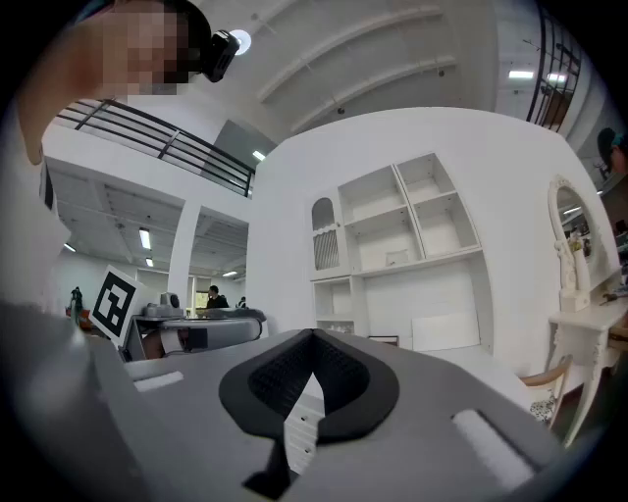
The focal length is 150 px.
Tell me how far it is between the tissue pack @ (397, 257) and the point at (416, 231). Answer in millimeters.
About 169 mm.
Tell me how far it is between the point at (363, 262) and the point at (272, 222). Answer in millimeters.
About 1247 mm.
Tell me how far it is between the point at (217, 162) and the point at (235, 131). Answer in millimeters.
About 1050 mm.
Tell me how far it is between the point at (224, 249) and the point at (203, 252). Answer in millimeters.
About 737 mm.
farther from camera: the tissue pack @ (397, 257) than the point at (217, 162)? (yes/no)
no
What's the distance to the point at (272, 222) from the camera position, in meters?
Approximately 1.796 m.
